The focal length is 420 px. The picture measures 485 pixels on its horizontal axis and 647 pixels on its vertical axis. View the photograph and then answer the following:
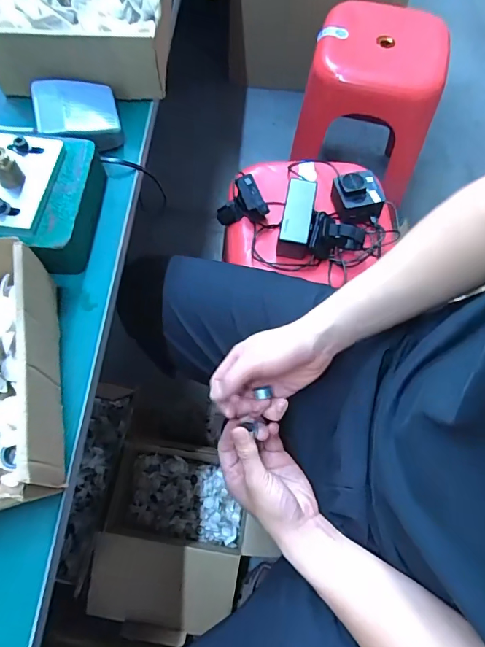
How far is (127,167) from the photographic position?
17.59 inches

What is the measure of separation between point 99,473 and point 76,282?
60.4 centimetres

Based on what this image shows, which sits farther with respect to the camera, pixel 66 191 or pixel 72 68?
pixel 72 68

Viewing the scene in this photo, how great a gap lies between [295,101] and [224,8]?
37.9 centimetres

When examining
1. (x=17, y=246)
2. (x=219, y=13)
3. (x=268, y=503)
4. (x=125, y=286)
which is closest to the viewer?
(x=17, y=246)

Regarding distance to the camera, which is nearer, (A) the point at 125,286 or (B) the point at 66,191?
(B) the point at 66,191

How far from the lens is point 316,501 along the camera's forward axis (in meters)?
0.457

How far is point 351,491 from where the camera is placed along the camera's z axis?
0.439m

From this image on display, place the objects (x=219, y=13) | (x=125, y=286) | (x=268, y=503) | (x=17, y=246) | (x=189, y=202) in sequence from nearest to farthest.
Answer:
(x=17, y=246) < (x=268, y=503) < (x=125, y=286) < (x=219, y=13) < (x=189, y=202)

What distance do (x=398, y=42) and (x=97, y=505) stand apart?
4.012 ft

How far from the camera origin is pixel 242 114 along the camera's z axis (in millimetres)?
1470

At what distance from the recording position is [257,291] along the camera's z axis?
1.853 feet

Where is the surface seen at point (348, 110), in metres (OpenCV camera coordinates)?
(0.260, -0.519, 1.027)

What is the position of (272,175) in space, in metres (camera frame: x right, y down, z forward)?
(0.057, -0.282, 0.801)

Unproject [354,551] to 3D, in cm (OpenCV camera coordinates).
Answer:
(11.4, 23.3, 41.8)

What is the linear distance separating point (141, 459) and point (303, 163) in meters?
0.731

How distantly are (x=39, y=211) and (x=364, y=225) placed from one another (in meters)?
0.544

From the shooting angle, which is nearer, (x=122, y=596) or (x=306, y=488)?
(x=306, y=488)

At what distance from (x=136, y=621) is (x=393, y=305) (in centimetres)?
76.2

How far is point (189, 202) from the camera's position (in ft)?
4.900

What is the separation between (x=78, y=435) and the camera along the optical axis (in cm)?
34.1

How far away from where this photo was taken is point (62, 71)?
0.465m

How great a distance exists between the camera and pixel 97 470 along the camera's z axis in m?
0.860
